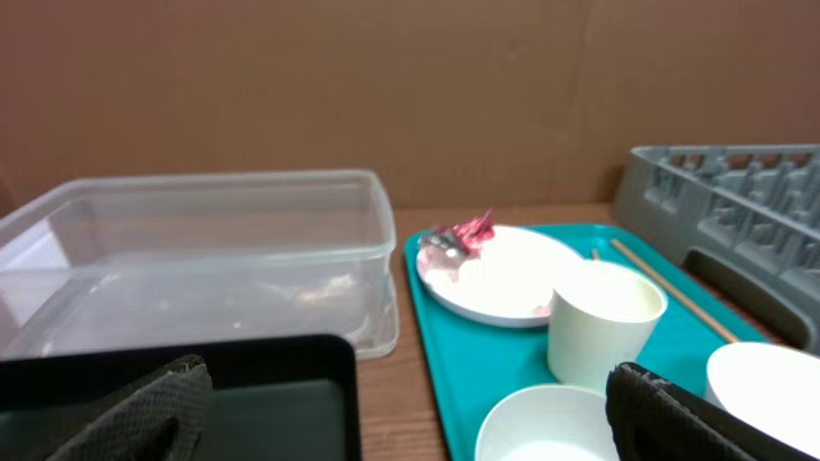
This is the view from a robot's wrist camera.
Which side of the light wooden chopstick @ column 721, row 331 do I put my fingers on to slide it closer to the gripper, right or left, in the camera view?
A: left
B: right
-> B
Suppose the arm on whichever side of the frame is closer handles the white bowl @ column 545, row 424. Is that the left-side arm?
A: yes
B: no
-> B
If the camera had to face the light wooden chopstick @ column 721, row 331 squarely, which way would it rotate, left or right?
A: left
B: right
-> B
